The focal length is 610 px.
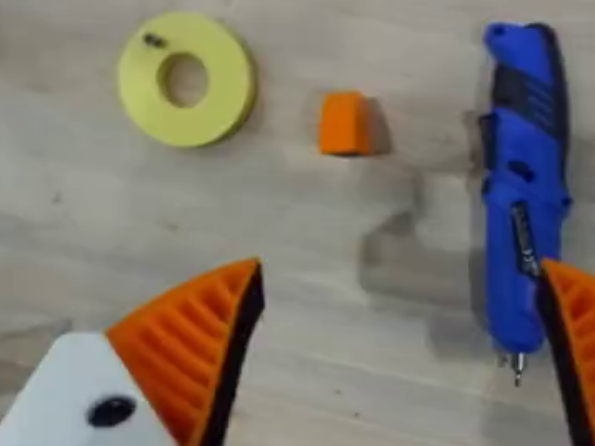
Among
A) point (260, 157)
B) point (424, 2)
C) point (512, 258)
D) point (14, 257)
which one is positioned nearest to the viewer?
point (512, 258)

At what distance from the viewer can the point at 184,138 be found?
1.400ft

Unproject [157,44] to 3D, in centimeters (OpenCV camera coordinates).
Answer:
(-9.0, -11.8, 41.9)

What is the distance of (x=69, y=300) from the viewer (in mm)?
474

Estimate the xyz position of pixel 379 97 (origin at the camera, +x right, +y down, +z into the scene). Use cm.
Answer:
(5.6, -8.5, 41.1)

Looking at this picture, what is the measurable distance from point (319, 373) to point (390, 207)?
0.429ft

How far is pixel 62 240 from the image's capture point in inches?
18.51

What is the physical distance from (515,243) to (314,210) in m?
0.141

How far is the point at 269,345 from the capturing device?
1.454 ft

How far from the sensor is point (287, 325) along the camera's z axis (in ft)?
1.439

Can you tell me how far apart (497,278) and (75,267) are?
302 mm

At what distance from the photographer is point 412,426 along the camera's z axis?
42.6 cm

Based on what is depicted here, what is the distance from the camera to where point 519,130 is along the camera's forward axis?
35.7cm

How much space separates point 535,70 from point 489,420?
240 mm

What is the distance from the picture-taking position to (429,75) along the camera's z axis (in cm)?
40.2

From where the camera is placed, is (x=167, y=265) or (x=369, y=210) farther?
(x=167, y=265)

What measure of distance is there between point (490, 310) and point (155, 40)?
0.916 ft

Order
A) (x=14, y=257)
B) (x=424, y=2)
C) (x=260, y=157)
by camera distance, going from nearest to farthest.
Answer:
(x=424, y=2), (x=260, y=157), (x=14, y=257)

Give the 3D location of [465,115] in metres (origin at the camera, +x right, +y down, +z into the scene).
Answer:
(0.113, -0.072, 0.399)

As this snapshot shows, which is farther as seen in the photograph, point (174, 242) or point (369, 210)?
point (174, 242)

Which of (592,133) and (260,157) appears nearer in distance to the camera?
(592,133)

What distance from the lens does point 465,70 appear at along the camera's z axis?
1.302 ft

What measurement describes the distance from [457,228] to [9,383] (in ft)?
1.169
